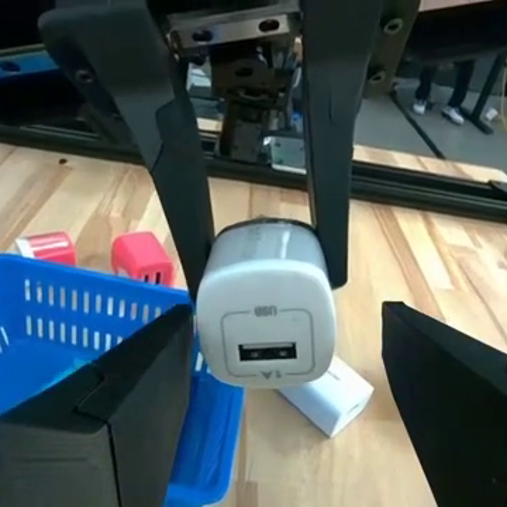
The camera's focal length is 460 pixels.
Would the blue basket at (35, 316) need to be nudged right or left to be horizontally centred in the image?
right
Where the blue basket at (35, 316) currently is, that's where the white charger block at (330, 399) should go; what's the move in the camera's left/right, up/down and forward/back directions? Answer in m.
left 0.173 / up 0.044 / forward 0.014
